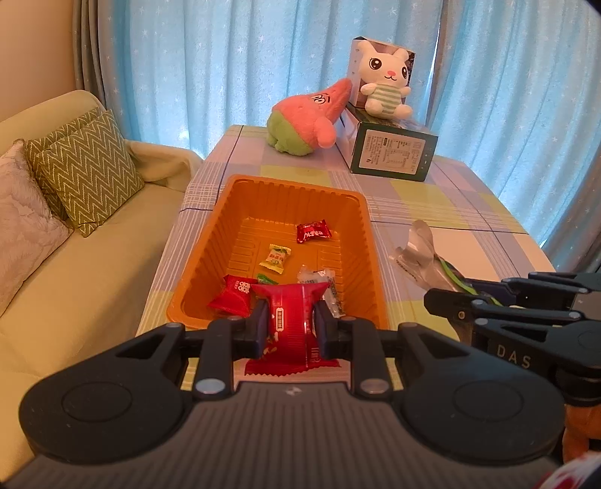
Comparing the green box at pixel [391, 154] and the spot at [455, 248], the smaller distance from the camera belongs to the spot at [455, 248].
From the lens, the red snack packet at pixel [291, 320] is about 14 centimeters away.
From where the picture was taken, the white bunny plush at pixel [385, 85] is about 53 centimeters away.
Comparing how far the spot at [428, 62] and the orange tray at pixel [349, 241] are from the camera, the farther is the spot at [428, 62].
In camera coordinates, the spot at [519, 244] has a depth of 51 centimeters.
